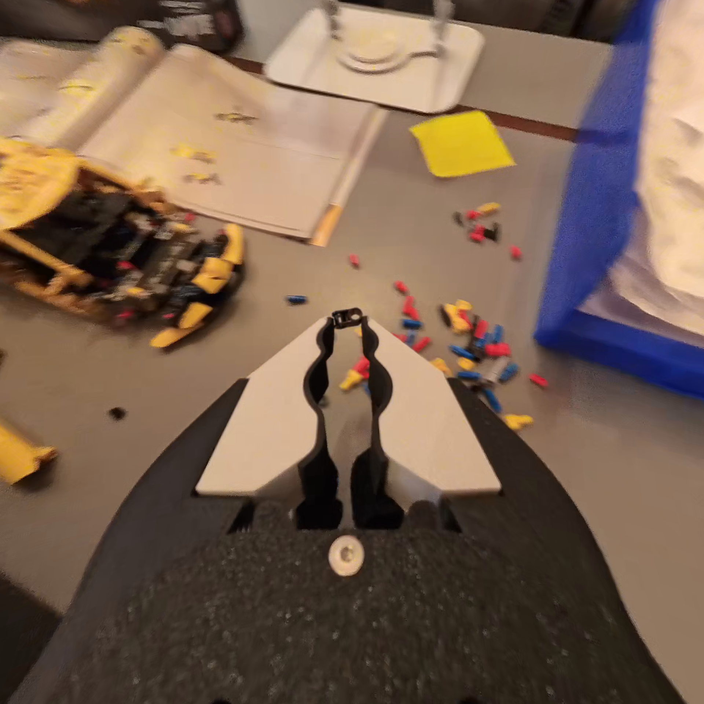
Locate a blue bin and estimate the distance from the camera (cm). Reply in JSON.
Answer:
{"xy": [594, 236], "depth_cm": 16.0}

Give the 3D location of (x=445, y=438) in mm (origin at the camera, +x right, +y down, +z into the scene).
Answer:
(24, 22, 75)

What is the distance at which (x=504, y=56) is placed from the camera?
1.118 ft

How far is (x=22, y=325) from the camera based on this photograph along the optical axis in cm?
24.2

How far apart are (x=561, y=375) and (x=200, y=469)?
9.04 inches

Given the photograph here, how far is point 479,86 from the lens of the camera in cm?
32.5

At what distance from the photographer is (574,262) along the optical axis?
0.18 metres

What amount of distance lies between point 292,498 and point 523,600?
1.87 inches

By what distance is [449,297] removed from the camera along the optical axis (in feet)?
0.77

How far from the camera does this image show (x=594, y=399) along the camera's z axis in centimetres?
20.1

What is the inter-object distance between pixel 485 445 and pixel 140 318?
26.9cm

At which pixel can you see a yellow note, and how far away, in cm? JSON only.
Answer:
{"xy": [462, 145], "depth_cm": 29.1}

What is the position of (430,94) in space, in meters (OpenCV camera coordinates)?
(0.085, -0.277, 0.318)

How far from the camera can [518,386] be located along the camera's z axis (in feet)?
0.68

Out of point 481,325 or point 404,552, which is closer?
point 404,552

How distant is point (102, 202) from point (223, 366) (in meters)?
0.16

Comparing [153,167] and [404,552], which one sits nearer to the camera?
[404,552]

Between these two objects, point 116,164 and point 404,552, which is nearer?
point 404,552

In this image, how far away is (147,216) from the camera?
24.4 cm
